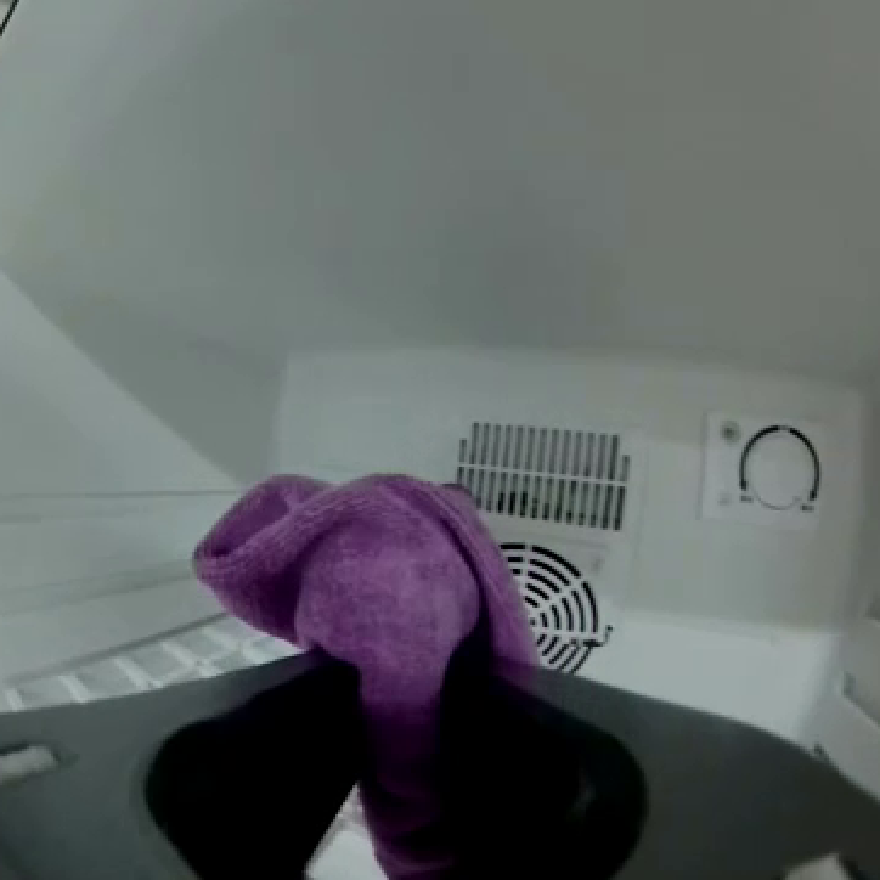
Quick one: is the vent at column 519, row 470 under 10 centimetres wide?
Yes
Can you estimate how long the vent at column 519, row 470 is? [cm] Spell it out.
Eight centimetres
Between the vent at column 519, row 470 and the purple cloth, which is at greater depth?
The vent
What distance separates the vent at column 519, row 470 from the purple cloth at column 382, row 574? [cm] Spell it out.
Twelve centimetres
